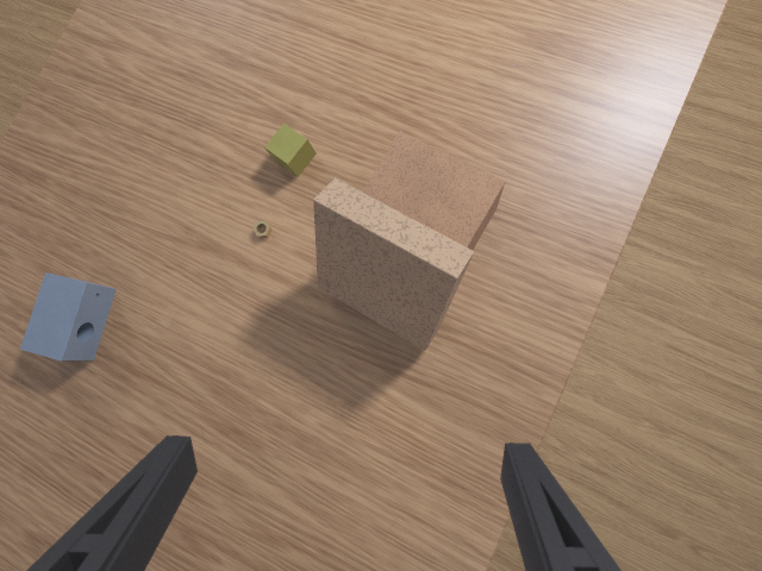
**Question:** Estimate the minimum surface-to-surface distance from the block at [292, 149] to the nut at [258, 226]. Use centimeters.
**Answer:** 5.9 cm

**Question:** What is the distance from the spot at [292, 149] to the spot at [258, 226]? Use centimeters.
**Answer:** 8.8 cm

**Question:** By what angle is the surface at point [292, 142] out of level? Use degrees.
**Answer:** 0 degrees

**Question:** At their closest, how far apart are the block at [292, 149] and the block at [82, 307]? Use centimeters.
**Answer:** 22.6 cm

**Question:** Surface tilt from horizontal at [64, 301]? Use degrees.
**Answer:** 0 degrees

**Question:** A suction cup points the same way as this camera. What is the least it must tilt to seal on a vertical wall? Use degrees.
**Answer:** 77 degrees

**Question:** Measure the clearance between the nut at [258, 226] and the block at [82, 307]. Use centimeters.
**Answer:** 17.1 cm

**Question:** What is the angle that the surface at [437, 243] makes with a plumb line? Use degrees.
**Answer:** 64 degrees

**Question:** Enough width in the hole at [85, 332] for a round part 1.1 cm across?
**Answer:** yes

